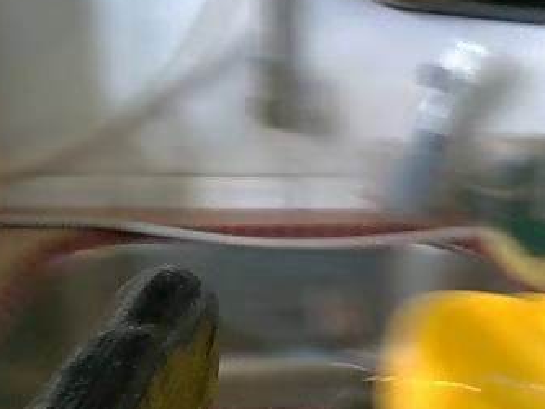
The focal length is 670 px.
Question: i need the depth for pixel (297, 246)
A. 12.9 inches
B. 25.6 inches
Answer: B

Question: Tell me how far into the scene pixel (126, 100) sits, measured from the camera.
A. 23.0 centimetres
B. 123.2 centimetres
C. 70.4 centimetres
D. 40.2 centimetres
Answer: C

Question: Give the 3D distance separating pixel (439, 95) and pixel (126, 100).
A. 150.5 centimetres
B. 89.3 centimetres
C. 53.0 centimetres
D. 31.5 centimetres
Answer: D

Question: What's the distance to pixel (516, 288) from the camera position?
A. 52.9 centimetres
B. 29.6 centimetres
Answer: A

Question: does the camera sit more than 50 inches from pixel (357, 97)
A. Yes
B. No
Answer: B

